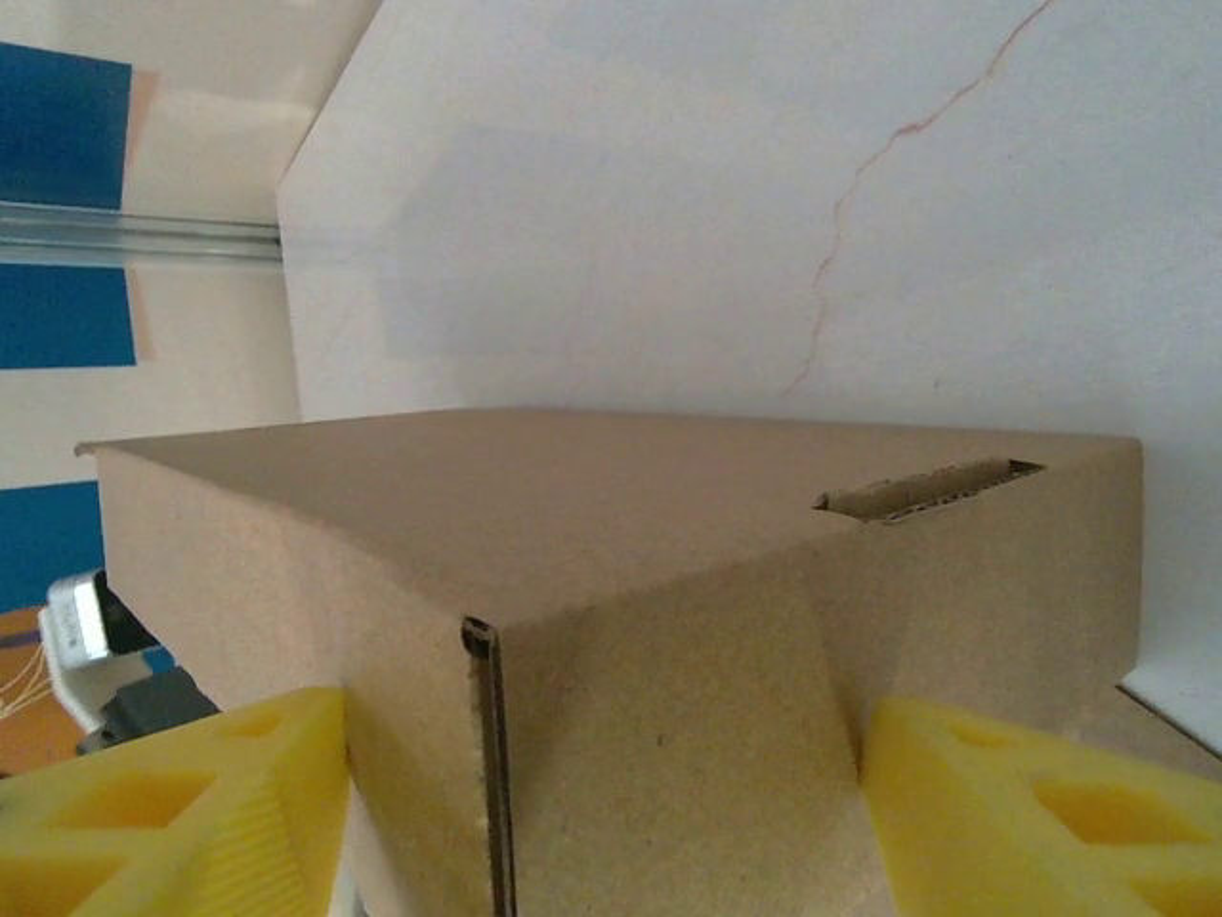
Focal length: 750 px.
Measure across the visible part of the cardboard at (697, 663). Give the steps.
True size ~ 19.5 cm
Endpoints: (184, 663), (1131, 663)
Size in pixels = 1131 - 184 = 947 px
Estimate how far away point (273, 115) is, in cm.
59.0
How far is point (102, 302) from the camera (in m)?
0.721
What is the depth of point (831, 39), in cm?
20.8
